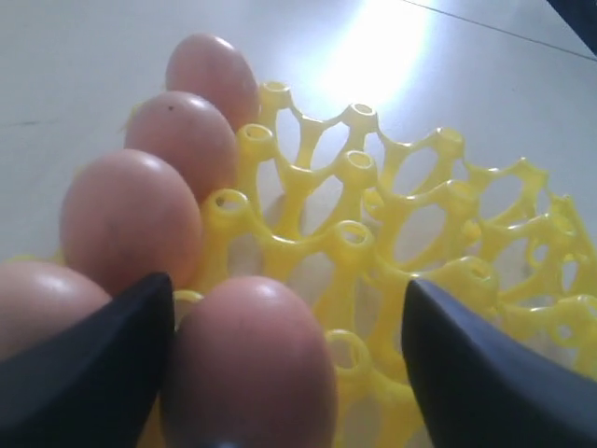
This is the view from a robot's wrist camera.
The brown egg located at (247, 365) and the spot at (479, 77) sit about 16.6 inches from each other.
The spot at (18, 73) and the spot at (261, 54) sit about 6.6 inches from each other.
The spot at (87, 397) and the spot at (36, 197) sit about 6.8 inches from each other.
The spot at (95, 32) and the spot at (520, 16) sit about 22.0 inches from each other.
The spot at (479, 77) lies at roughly 17.4 inches from the camera.
